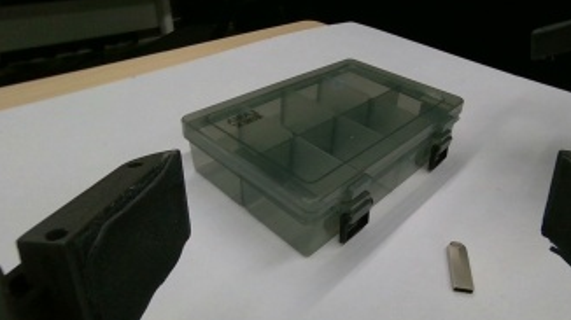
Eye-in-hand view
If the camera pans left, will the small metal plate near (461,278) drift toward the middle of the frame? no
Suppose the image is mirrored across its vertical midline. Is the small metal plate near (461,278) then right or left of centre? left
